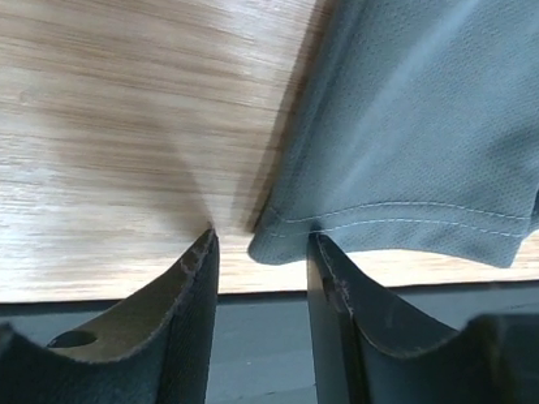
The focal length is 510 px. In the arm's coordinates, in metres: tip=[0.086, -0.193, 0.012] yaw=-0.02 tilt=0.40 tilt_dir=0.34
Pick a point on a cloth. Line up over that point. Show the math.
Cloth: pixel (499, 91)
Where the gripper would land: (264, 245)
Error right in the picture ≈ 0.069 m
Error up in the picture ≈ 0.038 m
Picture right, in the arm's axes = (cos(yaw), sin(yaw)) = (cos(-0.02), sin(-0.02)) = (1.000, -0.020)
Picture up, in the arm's axes = (-sin(yaw), cos(yaw)) = (0.020, 1.000)
Move = error right × picture right + error up × picture up = 0.069 × (1.000, -0.020) + 0.038 × (0.020, 1.000) = (0.070, 0.037) m
Target = tip + move = (0.086, -0.193) + (0.070, 0.037) = (0.156, -0.156) m
Length of the move = √(0.070² + 0.037²) = 0.079 m
Lined up before the move (within 0.02 m)? 0.079 ≥ 0.02, so no
